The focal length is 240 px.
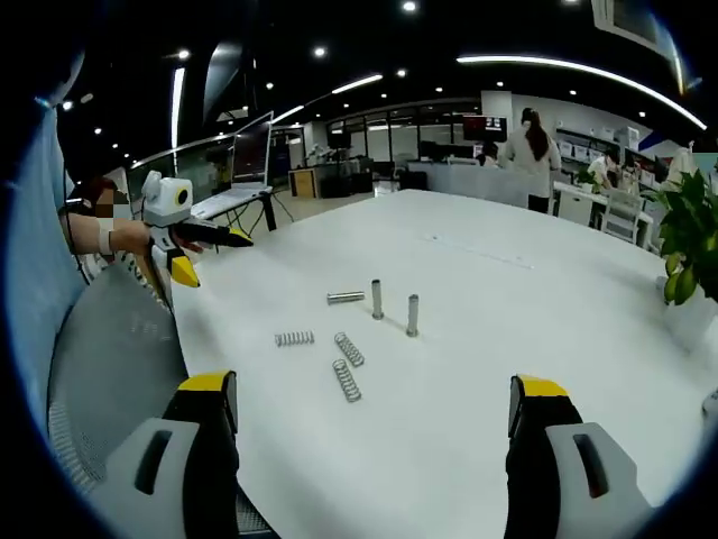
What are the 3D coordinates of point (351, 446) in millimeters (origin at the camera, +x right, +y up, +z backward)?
(-16, -156, -174)

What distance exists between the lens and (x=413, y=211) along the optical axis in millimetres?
838

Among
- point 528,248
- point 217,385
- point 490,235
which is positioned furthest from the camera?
point 490,235

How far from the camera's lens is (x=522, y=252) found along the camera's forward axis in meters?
0.489

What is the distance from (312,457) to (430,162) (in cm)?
481.6

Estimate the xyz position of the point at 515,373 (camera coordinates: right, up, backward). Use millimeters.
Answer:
(169, -114, -219)

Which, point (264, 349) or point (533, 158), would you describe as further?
point (533, 158)

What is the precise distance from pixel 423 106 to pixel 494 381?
20.450 ft

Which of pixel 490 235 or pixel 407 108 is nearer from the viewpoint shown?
pixel 490 235

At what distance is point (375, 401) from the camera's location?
0.715 ft

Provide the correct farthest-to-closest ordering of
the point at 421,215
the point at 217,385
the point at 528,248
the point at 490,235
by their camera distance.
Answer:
the point at 421,215 > the point at 490,235 > the point at 528,248 > the point at 217,385

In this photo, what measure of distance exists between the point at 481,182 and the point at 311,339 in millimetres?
1192

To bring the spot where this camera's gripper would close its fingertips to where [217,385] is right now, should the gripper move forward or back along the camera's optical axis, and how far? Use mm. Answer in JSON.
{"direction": "back", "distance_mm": 47}

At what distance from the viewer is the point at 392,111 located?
195.17 inches

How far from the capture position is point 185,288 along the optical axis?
0.460m

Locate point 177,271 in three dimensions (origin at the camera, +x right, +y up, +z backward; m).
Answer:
(-0.204, 0.003, -0.194)

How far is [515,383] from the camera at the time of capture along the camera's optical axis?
0.292 feet

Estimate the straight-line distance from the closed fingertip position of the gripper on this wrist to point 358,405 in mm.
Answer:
115

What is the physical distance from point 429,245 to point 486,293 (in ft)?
0.725

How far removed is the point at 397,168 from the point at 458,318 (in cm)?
507.9

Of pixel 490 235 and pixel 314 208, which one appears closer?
pixel 490 235

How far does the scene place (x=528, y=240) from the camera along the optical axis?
1.797 feet

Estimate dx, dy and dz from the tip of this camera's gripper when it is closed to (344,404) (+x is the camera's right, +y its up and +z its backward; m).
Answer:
(-0.028, -0.071, -0.091)

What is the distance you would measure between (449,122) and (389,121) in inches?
57.94

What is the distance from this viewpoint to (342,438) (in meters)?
0.182

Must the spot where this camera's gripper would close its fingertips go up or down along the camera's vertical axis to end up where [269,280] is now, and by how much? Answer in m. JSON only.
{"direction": "up", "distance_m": 0.050}

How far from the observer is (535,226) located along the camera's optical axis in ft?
2.157
